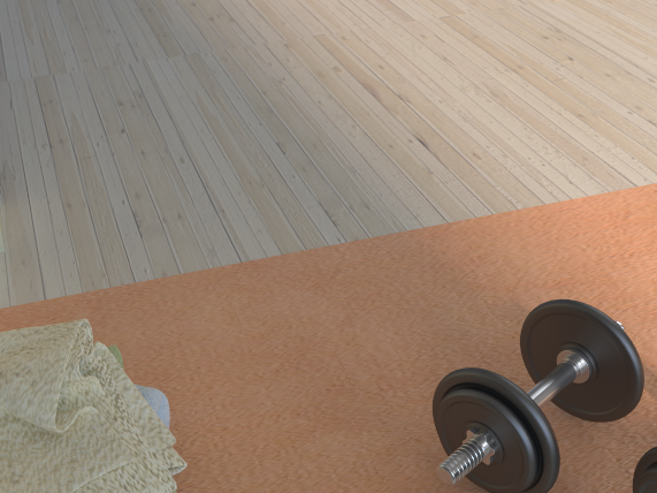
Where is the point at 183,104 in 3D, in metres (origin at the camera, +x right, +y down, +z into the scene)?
(-0.34, -0.33, 2.36)

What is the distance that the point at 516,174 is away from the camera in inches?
79.9

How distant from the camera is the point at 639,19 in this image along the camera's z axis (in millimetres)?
2779

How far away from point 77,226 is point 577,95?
1.17 metres

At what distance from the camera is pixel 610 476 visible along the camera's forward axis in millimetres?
1324

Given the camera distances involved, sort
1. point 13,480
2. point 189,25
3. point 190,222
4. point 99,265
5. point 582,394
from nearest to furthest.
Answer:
point 13,480, point 582,394, point 99,265, point 190,222, point 189,25

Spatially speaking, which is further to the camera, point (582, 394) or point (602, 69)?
point (602, 69)

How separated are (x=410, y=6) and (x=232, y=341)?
1.64m

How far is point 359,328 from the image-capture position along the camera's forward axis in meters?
1.59

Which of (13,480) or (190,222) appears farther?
(190,222)

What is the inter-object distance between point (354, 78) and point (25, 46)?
94 centimetres

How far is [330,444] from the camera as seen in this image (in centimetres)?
137

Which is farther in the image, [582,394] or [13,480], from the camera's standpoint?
[582,394]

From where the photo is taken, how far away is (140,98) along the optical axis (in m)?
2.40

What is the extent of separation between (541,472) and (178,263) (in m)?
0.79

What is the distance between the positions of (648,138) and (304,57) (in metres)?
0.89

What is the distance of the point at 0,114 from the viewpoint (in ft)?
7.66

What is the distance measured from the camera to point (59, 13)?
117 inches

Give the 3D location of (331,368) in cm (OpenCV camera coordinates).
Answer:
(0, 18, 151)

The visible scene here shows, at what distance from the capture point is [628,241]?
5.92 feet

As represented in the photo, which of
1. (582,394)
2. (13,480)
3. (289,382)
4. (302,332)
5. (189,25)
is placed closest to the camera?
(13,480)

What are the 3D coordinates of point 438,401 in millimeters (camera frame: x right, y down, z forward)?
(135, 190, 1284)

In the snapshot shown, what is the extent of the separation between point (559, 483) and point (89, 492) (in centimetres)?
59
